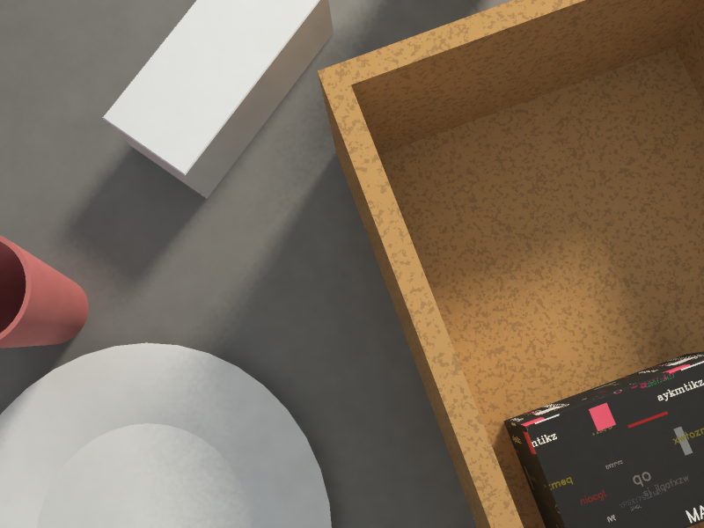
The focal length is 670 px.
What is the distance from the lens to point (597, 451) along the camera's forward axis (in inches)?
14.05

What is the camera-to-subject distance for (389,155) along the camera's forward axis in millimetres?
466

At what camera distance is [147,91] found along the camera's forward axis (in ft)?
1.418

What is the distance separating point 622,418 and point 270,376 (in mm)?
216

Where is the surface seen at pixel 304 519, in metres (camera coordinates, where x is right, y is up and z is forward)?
(-0.029, -0.157, 0.414)

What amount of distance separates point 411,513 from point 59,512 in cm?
22.5

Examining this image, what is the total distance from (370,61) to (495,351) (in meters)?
0.201

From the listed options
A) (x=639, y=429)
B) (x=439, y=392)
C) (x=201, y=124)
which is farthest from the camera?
(x=201, y=124)

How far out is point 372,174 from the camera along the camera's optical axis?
0.341 m

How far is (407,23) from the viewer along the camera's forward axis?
19.18 inches

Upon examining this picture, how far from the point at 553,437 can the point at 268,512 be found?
0.595 feet

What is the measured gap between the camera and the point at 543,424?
36.1 cm

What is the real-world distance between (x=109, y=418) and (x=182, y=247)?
0.122 metres

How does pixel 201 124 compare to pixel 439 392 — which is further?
pixel 201 124

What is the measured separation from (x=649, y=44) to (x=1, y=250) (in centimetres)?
43.0

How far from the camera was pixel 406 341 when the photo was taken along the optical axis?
443 mm

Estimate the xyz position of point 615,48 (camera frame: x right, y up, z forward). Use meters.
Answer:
(0.169, 0.138, 0.432)

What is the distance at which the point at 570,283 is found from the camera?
0.441 m

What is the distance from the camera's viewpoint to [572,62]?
42.9 centimetres

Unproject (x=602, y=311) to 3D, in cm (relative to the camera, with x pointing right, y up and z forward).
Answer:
(16.2, -3.1, 43.7)

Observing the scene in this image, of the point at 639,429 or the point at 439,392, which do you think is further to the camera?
the point at 639,429

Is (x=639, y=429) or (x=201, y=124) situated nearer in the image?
(x=639, y=429)

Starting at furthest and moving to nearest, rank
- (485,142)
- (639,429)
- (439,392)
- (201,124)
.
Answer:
1. (485,142)
2. (201,124)
3. (639,429)
4. (439,392)
